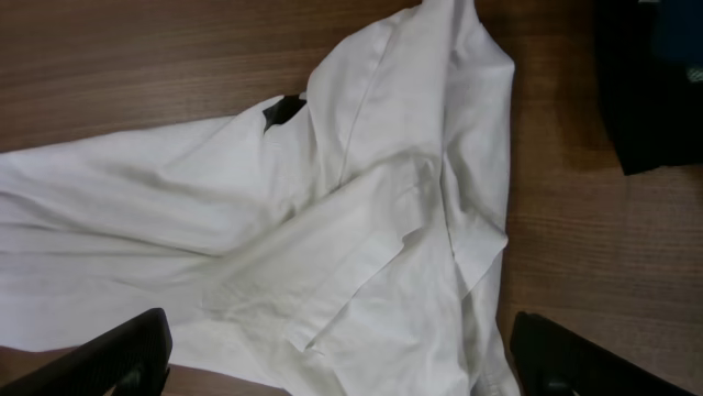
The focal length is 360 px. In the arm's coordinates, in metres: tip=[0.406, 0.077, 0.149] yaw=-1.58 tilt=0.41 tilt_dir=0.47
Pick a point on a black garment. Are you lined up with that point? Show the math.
Black garment: pixel (650, 98)
Spot straight below the gripper: (391, 237)
Error right in the image ≈ 0.134 m
Error up in the image ≈ 0.080 m
Image right, in the arm's axes = (cos(yaw), sin(yaw)) = (cos(-1.58), sin(-1.58)) = (-0.009, -1.000)
Image up, in the arm's axes = (-sin(yaw), cos(yaw)) = (1.000, -0.009)
Move = error right × image right + error up × image up = 0.134 × (-0.009, -1.000) + 0.080 × (1.000, -0.009) = (0.079, -0.135) m
Goal = tip + move = (0.406, 0.077) + (0.079, -0.135) = (0.485, -0.058) m
Length of the move = √(0.079² + (-0.135)²) = 0.156 m
Lined up (within 0.02 m)? 0.156 ≥ 0.02, so no
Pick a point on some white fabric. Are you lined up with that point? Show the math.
White fabric: pixel (305, 235)
Spot straight below the gripper: (391, 237)
Error right in the image ≈ -0.061 m
Error up in the image ≈ -0.004 m
Image right, in the arm's axes = (cos(yaw), sin(yaw)) = (cos(-1.58), sin(-1.58)) = (-0.009, -1.000)
Image up, in the arm's axes = (-sin(yaw), cos(yaw)) = (1.000, -0.009)
Move = error right × image right + error up × image up = -0.061 × (-0.009, -1.000) + (-0.004) × (1.000, -0.009) = (-0.003, 0.061) m
Goal = tip + move = (0.406, 0.077) + (-0.003, 0.061) = (0.403, 0.138) m
Length of the move = √((-0.003)² + 0.061²) = 0.061 m
Lined up (within 0.02 m)? 0.061 ≥ 0.02, so no
